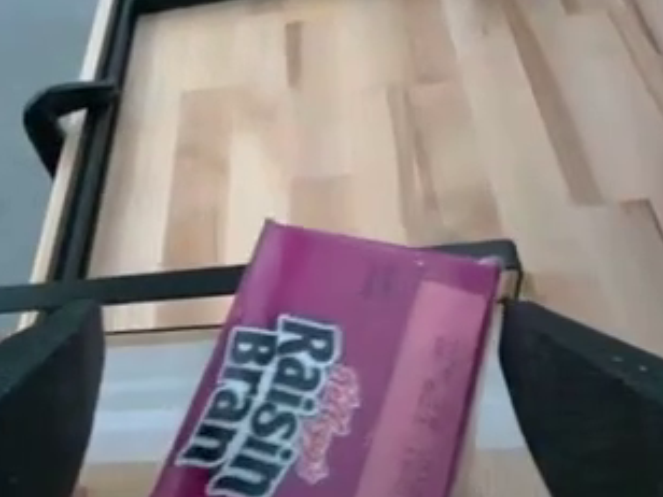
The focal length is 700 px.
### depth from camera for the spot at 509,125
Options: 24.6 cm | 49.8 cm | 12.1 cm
49.8 cm

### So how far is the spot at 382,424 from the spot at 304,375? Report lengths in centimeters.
1.3 cm

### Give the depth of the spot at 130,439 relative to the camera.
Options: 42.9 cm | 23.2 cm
23.2 cm

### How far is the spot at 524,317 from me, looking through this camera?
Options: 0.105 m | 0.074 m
0.105 m

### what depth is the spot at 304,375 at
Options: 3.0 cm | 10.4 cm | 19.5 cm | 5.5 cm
10.4 cm

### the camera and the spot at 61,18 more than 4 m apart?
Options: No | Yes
No

